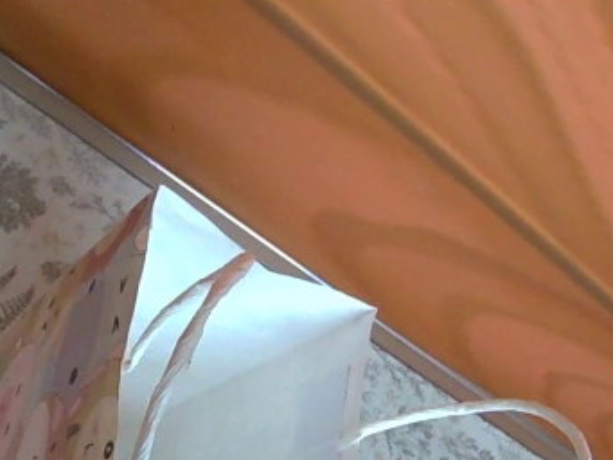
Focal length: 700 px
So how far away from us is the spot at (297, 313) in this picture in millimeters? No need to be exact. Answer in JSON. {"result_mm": 300}
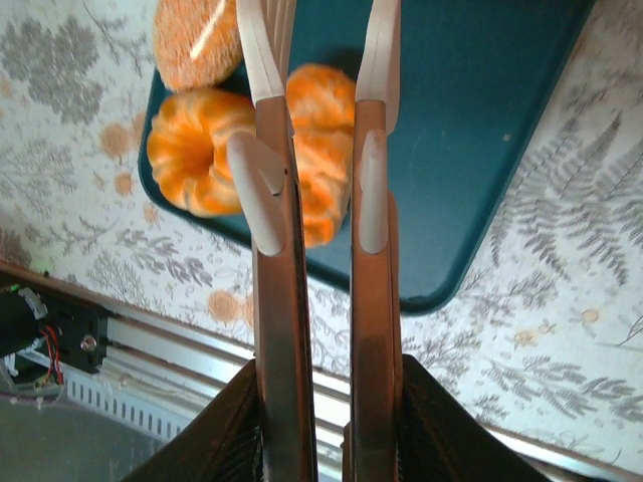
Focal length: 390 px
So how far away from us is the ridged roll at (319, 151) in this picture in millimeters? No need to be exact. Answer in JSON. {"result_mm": 229}
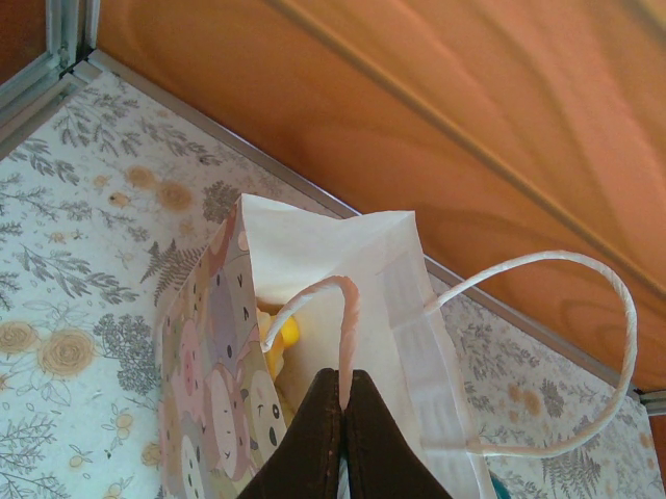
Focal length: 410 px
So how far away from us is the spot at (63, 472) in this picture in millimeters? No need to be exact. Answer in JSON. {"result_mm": 314}
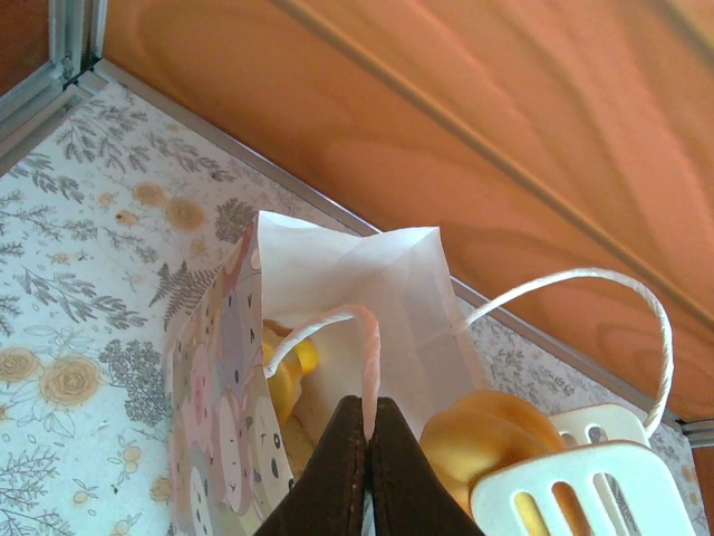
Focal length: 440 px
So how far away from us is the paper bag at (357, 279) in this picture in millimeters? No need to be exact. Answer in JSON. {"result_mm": 271}
